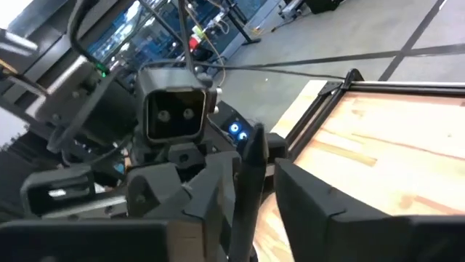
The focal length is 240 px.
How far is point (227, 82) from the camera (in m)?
4.164
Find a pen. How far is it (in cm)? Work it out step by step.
Location: (250, 171)
Opposite edges: (236, 191), (261, 195)
Size in the image = sqrt((261 - 236)^2 + (195 - 191)^2) = 25 px
Physical size: about 1.0 cm
Distance from the camera = focal length * physical size / size in the image = 240 * 1.0 / 25 = 9.6 cm
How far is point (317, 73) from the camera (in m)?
2.478
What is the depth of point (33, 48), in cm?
344.8
